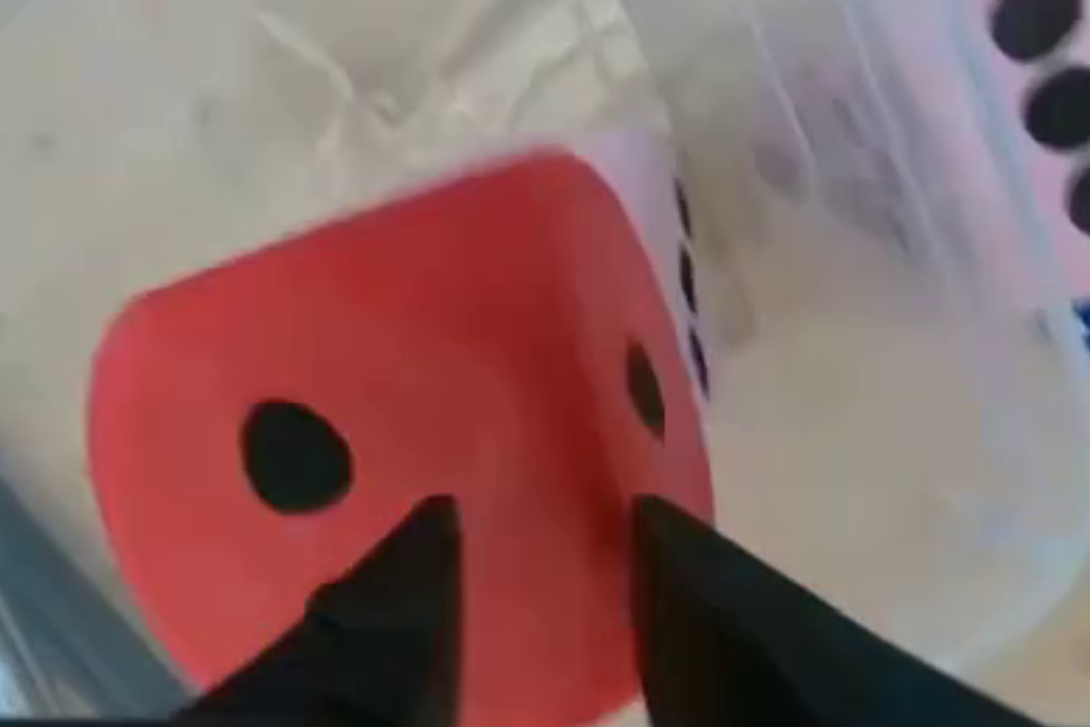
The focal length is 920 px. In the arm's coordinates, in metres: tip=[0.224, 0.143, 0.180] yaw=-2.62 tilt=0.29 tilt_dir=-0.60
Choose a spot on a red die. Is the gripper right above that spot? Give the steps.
Red die: at (356, 426)
Spot straight below the gripper: (531, 537)
Offset right in the image: about -0.022 m
Offset up in the image: about 0.012 m
Image right, in the arm's axes = (cos(yaw), sin(yaw)) = (cos(-2.62), sin(-2.62)) = (-0.867, -0.498)
Image up, in the arm's axes = (-sin(yaw), cos(yaw)) = (0.498, -0.867)
Move = offset right * image right + offset up * image up = -0.022 * (-0.867, -0.498) + 0.012 * (0.498, -0.867) = (0.025, 0.001) m
Target = tip + move = (0.224, 0.143) + (0.025, 0.001) = (0.249, 0.144) m
Distance to move = sqrt(0.025^2 + 0.001^2) = 0.025 m
Lined up (within 0.02 m)? 0.025 >= 0.02, so no
